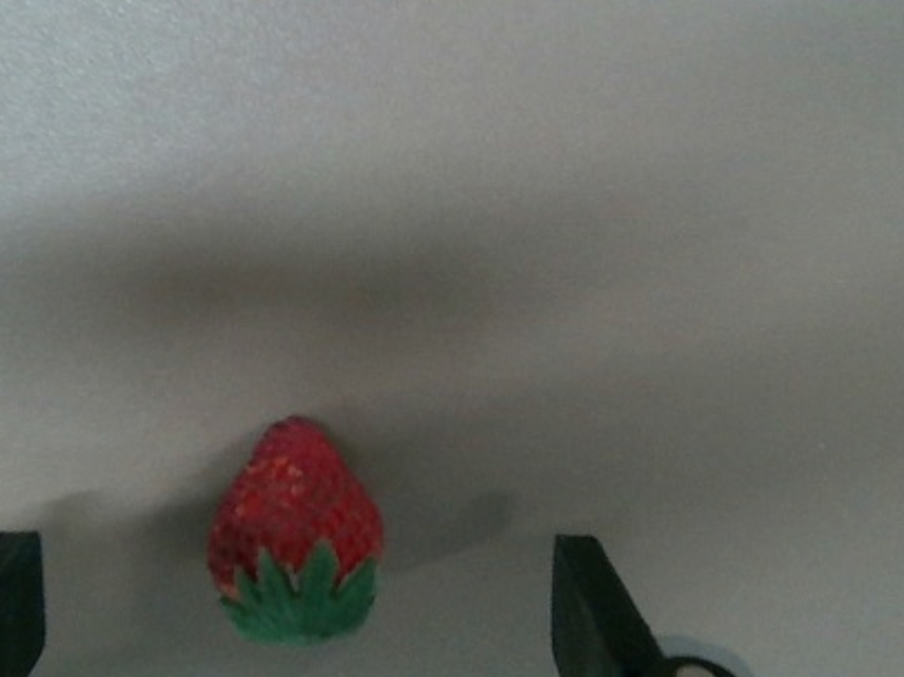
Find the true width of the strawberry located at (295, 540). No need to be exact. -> ~30 millimetres
